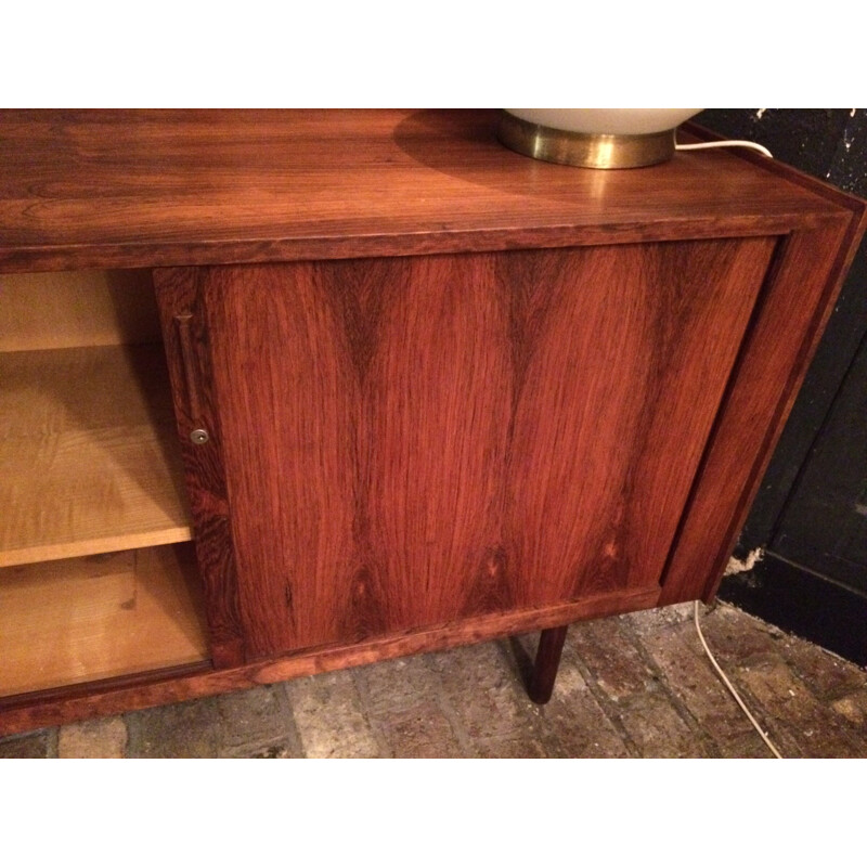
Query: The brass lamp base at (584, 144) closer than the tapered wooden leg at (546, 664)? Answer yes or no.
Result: yes
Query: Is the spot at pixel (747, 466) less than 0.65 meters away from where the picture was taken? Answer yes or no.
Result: no
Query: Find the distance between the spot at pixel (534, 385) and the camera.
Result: 119.6 centimeters
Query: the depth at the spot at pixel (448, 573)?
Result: 131.8 centimeters
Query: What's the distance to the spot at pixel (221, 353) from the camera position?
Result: 107.2 centimeters
